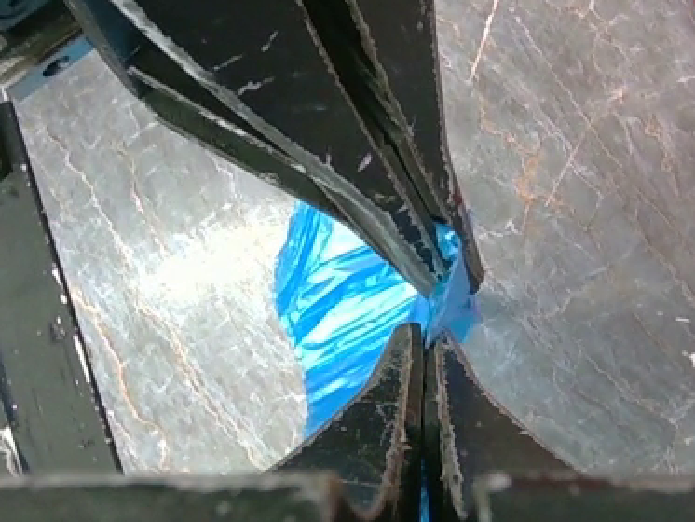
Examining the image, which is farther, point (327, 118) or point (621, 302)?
point (621, 302)

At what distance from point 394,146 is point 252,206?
13.79 inches

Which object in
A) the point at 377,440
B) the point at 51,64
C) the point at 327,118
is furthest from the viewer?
the point at 51,64

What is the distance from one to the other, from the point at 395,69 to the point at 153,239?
1.294 ft

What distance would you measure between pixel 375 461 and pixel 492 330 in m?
0.354

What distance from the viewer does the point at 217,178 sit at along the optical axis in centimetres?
48.0

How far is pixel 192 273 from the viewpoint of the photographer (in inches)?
18.85

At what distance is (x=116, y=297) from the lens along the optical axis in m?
0.491

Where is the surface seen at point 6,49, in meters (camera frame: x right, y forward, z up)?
(-0.062, 0.140, 0.039)

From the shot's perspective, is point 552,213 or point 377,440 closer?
point 377,440

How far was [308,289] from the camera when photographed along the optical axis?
1.455ft

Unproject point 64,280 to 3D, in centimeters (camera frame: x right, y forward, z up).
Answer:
(-18.4, 50.3, -1.3)

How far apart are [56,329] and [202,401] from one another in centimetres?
11.1

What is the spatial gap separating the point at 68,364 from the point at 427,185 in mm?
415

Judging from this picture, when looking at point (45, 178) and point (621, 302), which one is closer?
point (621, 302)

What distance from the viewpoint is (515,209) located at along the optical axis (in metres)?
0.429

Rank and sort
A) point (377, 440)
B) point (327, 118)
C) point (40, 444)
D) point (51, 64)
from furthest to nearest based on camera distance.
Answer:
point (40, 444)
point (51, 64)
point (327, 118)
point (377, 440)

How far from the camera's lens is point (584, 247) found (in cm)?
41.7

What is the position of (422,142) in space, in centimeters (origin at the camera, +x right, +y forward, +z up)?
(1.3, 12.9, 2.1)

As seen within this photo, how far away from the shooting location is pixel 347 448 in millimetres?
87

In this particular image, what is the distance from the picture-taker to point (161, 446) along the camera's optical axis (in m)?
0.474

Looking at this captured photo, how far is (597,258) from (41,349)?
35.9 centimetres

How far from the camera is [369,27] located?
108mm
